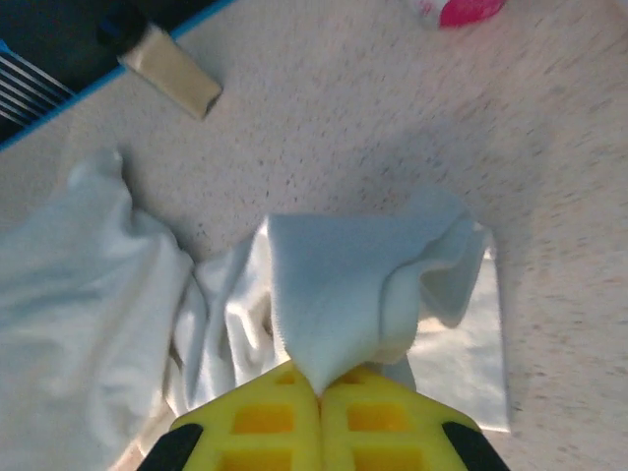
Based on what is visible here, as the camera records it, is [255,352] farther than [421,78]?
No

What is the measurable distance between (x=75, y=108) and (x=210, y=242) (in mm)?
339

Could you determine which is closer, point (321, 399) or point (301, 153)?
point (321, 399)

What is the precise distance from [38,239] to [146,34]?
203 millimetres

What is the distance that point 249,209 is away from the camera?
325 millimetres

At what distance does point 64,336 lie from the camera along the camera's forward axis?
0.287 metres

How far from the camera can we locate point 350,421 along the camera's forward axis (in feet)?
0.226

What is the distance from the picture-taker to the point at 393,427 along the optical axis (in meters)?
0.071

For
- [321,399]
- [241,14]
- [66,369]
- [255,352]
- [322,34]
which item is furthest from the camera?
[241,14]

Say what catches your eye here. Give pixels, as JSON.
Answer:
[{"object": "shirt", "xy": [344, 284]}]

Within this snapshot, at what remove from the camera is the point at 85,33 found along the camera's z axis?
470 mm

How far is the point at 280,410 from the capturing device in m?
0.071

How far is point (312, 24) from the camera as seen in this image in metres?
0.358

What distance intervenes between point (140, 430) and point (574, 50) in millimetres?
388

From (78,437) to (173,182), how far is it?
0.226 meters

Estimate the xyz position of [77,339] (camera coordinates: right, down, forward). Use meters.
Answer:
(-0.178, 0.079, 0.287)

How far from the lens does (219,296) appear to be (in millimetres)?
295

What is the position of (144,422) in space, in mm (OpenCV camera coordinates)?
(-121, 133, 272)
